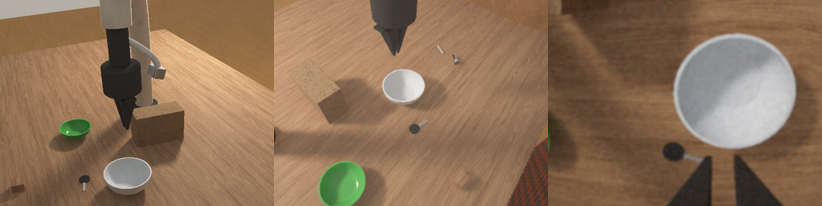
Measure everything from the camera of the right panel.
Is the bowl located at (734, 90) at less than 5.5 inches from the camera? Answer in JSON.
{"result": false}
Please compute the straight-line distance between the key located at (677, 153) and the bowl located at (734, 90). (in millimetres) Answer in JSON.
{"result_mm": 104}
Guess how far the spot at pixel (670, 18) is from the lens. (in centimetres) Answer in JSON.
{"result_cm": 24.7}
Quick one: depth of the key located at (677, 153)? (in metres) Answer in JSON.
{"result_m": 0.304}
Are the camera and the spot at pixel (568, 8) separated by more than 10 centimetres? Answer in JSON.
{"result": true}
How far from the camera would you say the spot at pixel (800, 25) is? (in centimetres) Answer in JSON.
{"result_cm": 23.3}
